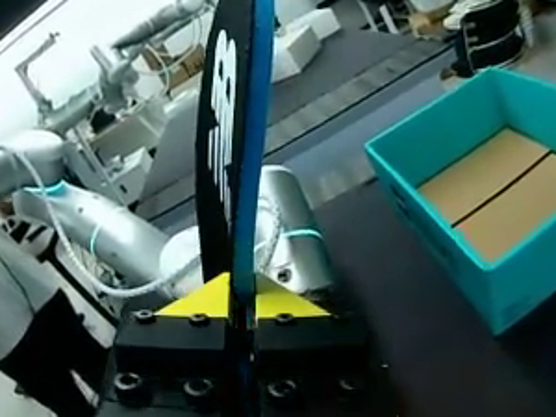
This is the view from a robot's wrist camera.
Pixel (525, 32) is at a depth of 130 cm.
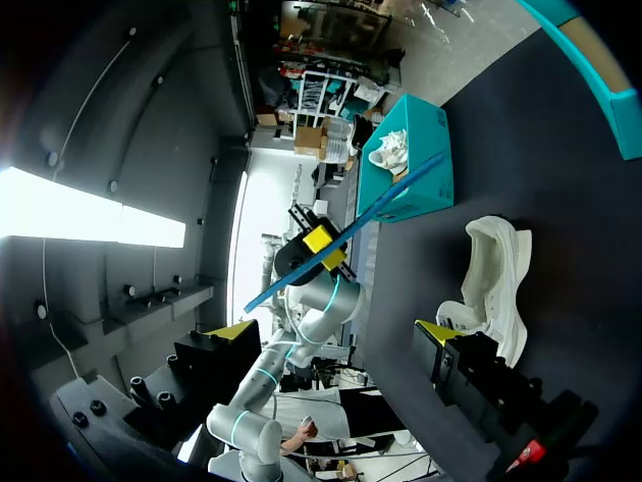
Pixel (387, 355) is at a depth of 67 cm.
